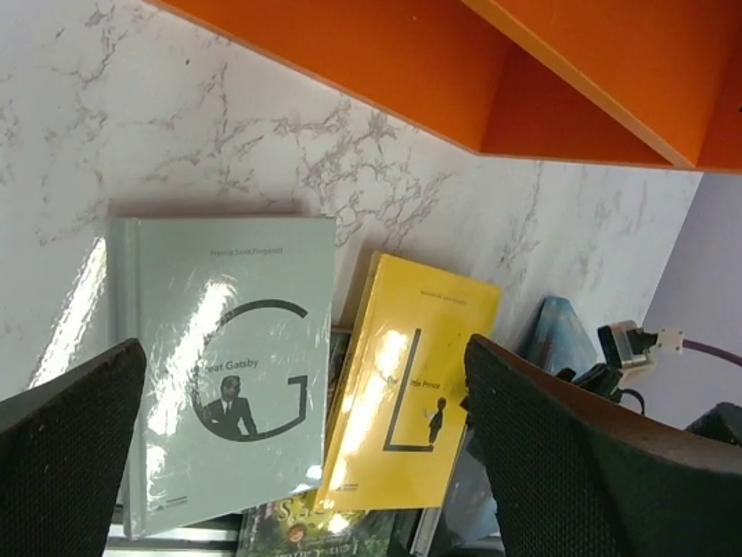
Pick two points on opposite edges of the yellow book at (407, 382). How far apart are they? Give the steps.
Physical size ≈ 21.4 cm
Opposite edges: (372, 509), (439, 270)
Size in the image = √((439 - 372)² + (509 - 270)²) = 248 px
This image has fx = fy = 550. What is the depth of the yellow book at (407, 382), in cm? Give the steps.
Depth = focal length · physical size / size in the image = 550 · 21.4 / 248 = 47.5 cm
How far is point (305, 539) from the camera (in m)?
0.459
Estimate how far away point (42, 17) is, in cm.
28.5
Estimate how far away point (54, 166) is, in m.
0.305
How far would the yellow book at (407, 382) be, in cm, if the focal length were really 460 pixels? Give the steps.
Depth = focal length · physical size / size in the image = 460 · 21.4 / 248 = 39.7 cm
